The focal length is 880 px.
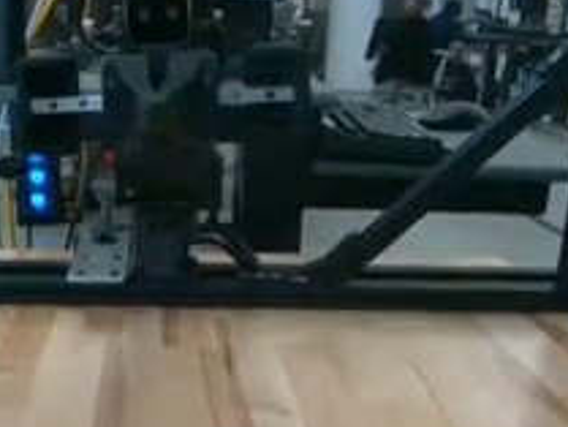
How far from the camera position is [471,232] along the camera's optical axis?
1.012 m

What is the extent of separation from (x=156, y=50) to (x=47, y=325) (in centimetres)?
24.2

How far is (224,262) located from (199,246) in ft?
0.097

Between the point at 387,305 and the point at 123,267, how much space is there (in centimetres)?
23.1

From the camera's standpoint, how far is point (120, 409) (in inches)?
21.54

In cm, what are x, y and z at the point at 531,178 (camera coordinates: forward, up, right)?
(111.5, 3.7, 28.3)

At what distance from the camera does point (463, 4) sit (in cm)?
387.6

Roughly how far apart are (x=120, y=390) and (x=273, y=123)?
0.204m

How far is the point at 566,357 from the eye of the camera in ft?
2.274

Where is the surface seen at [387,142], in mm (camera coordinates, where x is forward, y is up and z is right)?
(1142, 83, 120)

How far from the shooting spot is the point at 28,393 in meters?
0.559

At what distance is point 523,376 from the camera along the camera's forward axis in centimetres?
65.0

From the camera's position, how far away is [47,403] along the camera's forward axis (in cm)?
54.3

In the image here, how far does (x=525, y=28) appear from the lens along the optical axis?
3846 millimetres

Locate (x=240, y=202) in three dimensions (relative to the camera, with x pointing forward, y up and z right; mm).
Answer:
(1107, 12, -58)

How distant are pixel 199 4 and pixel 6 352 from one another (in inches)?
11.09

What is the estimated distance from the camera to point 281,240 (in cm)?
114.7
